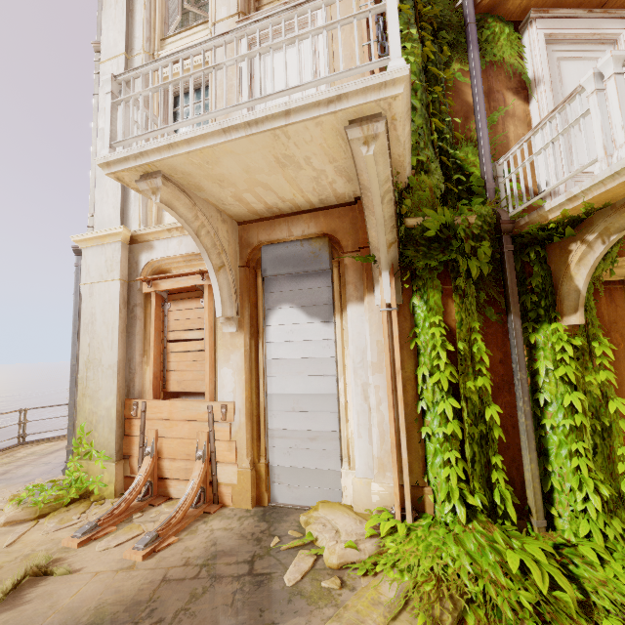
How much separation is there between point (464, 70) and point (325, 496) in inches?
281

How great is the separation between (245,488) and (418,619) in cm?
296

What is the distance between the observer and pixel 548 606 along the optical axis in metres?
3.04

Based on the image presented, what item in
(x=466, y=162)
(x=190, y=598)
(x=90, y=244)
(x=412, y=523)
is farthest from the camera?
(x=90, y=244)

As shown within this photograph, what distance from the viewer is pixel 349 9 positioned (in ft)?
16.7

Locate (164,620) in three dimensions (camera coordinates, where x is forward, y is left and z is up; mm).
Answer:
(2842, 1345, -2802)

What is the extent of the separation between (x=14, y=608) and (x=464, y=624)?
4.25 meters

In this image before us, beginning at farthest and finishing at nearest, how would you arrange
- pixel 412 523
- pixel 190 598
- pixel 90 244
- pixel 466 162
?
pixel 90 244, pixel 466 162, pixel 412 523, pixel 190 598

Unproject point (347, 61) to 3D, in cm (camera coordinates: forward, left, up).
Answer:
(502, -56, 404)

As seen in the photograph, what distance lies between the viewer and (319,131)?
3.17 metres

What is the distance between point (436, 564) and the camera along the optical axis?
316 cm

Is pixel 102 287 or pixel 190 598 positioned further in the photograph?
pixel 102 287

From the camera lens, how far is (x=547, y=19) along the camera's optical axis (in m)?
5.05

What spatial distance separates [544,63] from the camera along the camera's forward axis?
496cm

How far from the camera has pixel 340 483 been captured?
461 cm

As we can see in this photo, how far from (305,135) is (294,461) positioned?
14.6 feet

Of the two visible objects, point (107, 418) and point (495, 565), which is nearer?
point (495, 565)

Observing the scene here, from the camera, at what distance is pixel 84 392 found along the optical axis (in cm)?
575

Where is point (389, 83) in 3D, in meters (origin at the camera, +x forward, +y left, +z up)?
(2.73, -0.67, 2.00)

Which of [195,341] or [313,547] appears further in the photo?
[195,341]

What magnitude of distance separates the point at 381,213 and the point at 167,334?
440 cm

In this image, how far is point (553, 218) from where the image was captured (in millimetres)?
3854

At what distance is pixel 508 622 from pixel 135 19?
1124 cm
